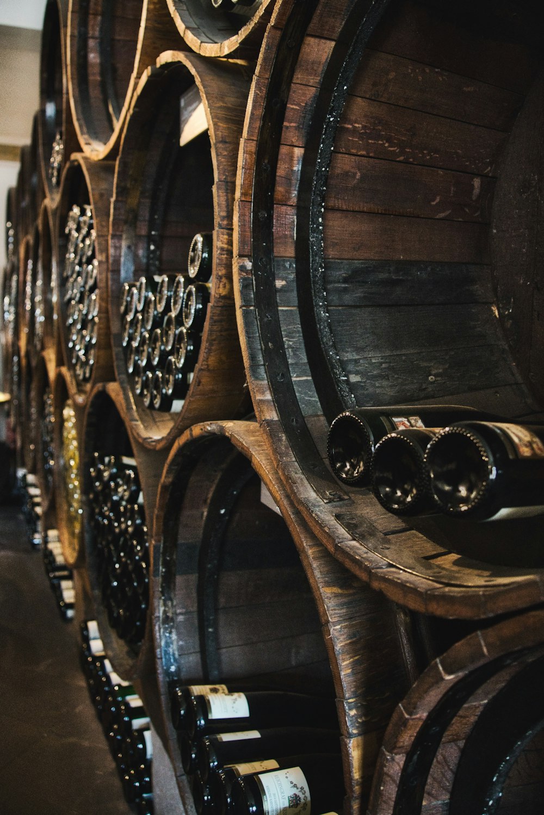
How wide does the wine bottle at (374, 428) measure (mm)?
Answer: 77 mm
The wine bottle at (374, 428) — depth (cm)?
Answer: 103.5 cm
